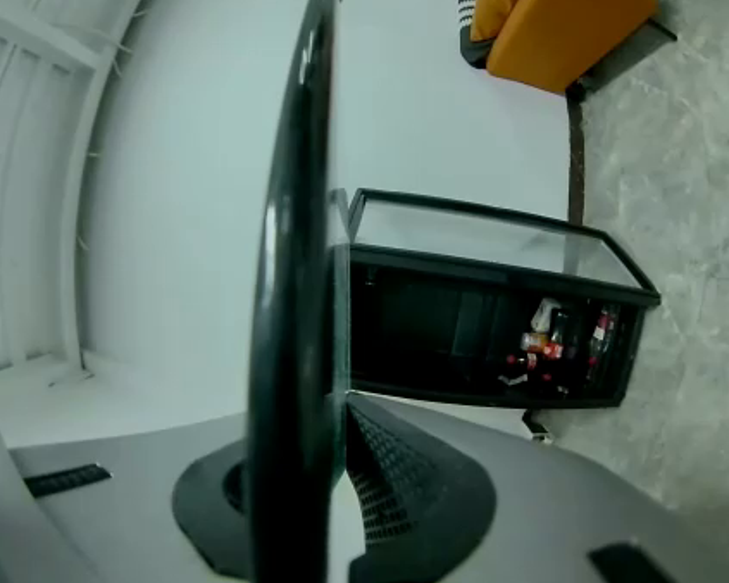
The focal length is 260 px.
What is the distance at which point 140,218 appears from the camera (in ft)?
3.55

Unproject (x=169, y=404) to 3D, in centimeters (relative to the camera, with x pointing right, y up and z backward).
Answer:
(-112.0, -69.7, -125.3)

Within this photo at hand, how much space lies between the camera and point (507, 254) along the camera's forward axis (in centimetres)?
102.7

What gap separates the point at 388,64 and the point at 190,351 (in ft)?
5.58

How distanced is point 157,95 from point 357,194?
1.37 meters

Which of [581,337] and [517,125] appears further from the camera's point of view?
[517,125]

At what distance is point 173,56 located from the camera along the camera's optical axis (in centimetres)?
91.3

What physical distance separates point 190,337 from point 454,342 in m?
1.24

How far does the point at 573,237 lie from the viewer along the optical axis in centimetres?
87.1

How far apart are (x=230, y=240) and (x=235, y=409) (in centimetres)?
86.6

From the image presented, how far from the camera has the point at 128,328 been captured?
1.20m

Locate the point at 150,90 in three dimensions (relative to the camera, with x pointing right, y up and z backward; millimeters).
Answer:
(-1238, 1142, -955)

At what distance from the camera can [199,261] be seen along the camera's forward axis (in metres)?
1.10

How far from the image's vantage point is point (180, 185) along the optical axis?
1043mm

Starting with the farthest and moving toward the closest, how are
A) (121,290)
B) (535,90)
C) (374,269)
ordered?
(121,290) > (535,90) > (374,269)

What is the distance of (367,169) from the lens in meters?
1.00
